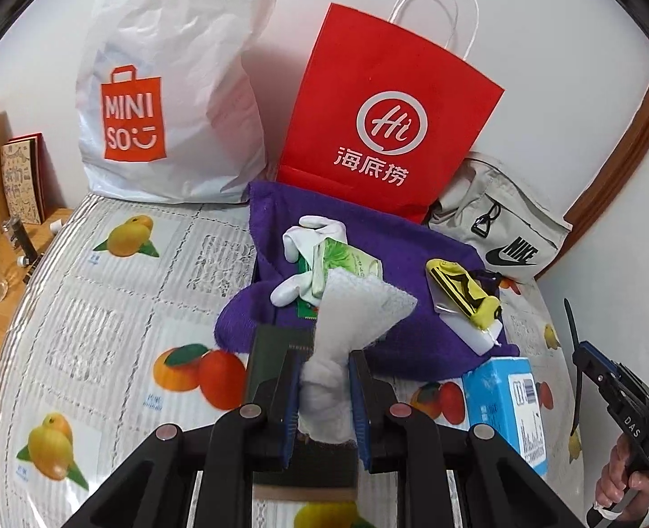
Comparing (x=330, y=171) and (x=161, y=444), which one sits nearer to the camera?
(x=161, y=444)

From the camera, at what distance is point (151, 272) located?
242mm

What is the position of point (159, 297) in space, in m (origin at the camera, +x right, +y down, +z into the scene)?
(-0.159, 0.029, 0.230)

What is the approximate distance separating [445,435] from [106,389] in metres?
0.244

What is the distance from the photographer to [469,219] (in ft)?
1.314

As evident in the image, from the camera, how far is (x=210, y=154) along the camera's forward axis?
250 millimetres

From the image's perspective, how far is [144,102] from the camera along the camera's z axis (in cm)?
17.6

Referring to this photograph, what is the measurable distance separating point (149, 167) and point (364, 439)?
29.6 centimetres

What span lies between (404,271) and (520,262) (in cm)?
27.2

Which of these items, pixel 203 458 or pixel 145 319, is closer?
pixel 203 458

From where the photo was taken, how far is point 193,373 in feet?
0.656

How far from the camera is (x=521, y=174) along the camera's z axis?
0.459 m

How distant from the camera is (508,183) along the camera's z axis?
35.5cm

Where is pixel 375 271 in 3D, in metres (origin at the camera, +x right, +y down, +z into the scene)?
(0.052, 0.008, 0.278)

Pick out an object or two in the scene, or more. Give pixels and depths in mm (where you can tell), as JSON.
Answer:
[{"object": "fruit-print cover", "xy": [103, 336], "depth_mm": 185}, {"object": "green tissue pack", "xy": [350, 264]}, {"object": "yellow pouch", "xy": [463, 291], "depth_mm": 305}, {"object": "dark green box", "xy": [274, 358], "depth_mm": 173}, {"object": "white foam net sleeve", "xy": [350, 309]}, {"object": "red paper bag", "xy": [386, 124], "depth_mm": 292}]

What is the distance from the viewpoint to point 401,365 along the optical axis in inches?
9.54

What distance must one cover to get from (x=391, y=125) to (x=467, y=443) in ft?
1.053

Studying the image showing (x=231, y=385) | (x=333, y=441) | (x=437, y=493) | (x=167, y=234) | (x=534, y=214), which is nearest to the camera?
(x=437, y=493)
